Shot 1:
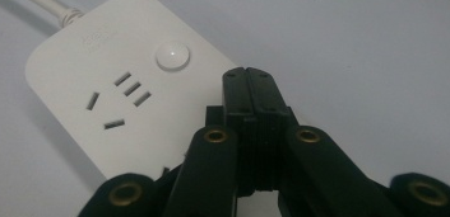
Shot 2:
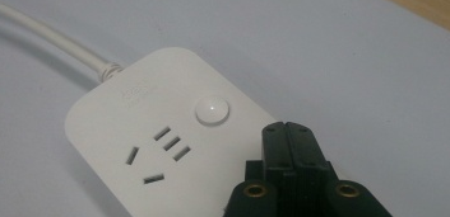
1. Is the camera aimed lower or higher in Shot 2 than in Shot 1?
Higher.
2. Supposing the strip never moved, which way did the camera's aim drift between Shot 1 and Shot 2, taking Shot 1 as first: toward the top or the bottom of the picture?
The top.
